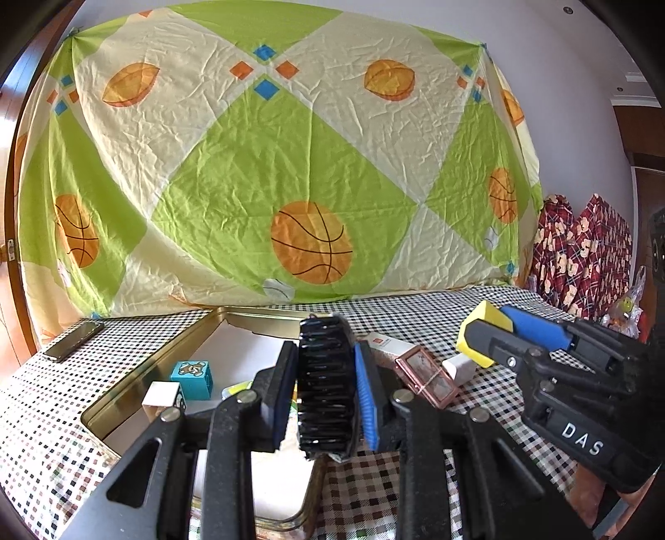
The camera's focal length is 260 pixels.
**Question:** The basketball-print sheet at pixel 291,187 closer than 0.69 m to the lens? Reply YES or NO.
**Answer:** YES.

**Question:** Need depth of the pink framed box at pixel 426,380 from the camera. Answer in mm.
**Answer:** Somewhere near 228 mm.

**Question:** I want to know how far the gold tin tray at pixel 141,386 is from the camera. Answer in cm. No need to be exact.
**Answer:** 20 cm or so.

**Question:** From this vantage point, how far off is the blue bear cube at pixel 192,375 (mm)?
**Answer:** About 220 mm from the camera.

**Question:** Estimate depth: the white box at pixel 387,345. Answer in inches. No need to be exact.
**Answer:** It's 12 in away.

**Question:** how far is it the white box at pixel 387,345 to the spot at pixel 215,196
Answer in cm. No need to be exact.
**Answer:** Just about 37 cm.

